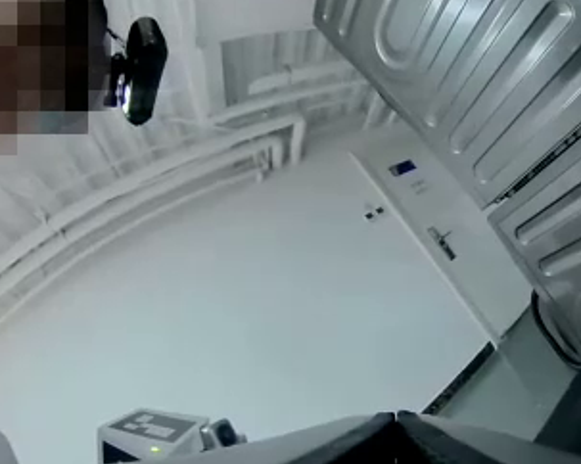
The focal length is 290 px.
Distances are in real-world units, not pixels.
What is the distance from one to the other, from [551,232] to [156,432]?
26.94 inches

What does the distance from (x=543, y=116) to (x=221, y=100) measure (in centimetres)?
170.5

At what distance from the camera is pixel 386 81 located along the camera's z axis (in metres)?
0.70

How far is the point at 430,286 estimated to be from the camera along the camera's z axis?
196.0 centimetres

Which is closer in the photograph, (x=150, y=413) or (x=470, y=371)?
(x=150, y=413)

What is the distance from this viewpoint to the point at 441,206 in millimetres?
2313

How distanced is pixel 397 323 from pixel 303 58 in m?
2.00

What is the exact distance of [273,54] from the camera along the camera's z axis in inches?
73.96

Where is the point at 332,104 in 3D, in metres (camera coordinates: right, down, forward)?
(0.289, -1.022, 2.257)

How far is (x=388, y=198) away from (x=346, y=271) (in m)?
0.77

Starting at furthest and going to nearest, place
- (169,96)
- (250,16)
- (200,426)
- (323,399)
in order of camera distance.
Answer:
(169,96), (323,399), (250,16), (200,426)

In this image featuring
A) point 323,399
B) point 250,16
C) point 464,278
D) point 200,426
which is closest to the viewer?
point 200,426

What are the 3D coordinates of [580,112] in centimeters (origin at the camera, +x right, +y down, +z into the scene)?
(44.8, -22.2, 30.3)

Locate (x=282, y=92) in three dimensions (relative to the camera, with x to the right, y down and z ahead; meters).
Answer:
(-0.085, -0.889, 1.860)

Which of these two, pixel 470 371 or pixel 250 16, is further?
pixel 470 371

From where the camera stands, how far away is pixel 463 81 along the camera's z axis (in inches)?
19.57

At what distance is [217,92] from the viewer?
1.67 meters

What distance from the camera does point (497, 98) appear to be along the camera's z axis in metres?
0.44

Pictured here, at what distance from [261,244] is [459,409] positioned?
181.8 cm

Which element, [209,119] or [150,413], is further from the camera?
[209,119]

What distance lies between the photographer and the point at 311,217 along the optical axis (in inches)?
86.37

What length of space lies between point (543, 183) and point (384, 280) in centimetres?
164.4

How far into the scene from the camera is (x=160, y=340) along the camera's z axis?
5.829ft
